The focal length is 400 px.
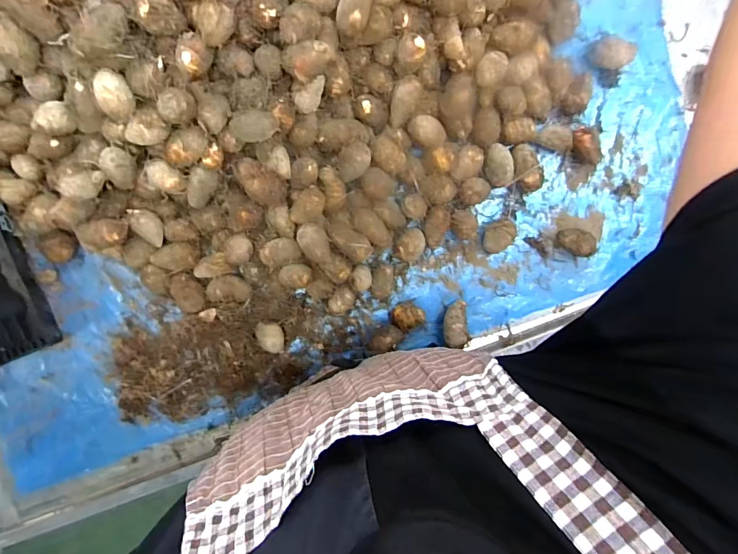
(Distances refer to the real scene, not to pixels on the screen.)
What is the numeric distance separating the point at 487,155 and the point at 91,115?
488 millimetres

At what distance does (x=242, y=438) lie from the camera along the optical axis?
0.317 m

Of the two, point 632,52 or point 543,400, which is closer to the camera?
point 543,400

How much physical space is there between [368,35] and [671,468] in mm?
477

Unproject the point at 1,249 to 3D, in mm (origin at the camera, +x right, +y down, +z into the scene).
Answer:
(-481, -37, 529)

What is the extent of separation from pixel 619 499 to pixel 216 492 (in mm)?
232

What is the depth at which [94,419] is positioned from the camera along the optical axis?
592mm

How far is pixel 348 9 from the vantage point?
43.6 centimetres

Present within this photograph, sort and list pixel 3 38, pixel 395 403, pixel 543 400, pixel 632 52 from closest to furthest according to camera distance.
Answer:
pixel 543 400, pixel 395 403, pixel 3 38, pixel 632 52

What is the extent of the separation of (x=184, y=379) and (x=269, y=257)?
230 mm

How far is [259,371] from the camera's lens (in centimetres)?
59.6

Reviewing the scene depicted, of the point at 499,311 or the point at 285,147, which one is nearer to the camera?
the point at 285,147

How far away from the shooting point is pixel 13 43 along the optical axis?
0.403 meters

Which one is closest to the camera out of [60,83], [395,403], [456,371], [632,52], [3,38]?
[395,403]

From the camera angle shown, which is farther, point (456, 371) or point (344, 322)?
point (344, 322)

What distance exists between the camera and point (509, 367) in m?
0.264

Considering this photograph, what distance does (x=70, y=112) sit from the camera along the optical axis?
1.470 feet

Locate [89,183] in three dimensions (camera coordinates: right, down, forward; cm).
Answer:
(-33.0, -11.0, 47.7)

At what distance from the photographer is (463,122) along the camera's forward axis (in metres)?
0.539

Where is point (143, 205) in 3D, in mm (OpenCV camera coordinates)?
(-301, -96, 539)

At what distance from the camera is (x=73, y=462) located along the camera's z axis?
23.60 inches

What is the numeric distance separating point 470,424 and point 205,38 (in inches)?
17.60

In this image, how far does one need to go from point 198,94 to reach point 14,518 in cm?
69.2
